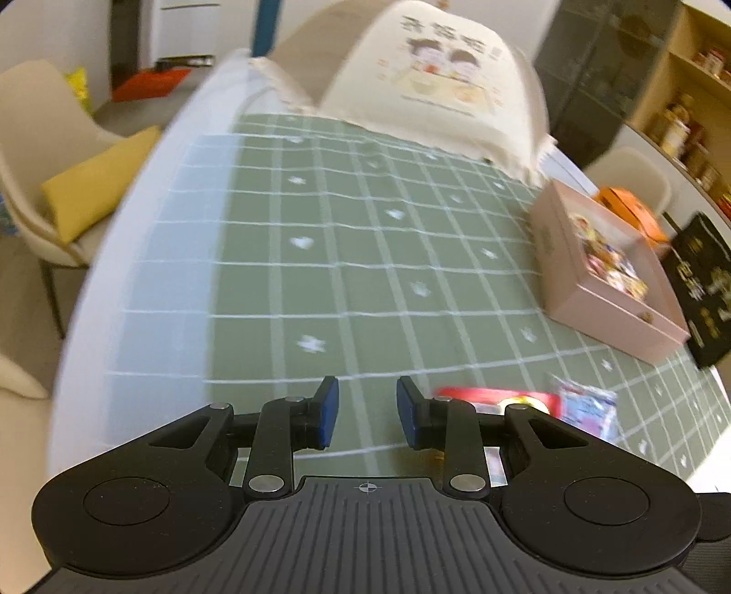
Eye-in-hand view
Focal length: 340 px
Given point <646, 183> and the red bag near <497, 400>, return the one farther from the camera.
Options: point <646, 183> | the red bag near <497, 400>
point <646, 183>
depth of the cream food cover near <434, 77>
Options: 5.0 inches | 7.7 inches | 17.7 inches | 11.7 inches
17.7 inches
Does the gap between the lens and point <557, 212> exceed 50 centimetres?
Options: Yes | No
No
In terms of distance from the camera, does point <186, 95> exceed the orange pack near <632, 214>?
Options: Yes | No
Yes
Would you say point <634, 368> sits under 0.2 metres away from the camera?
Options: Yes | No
No
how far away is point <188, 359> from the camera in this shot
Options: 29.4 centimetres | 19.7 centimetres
19.7 centimetres
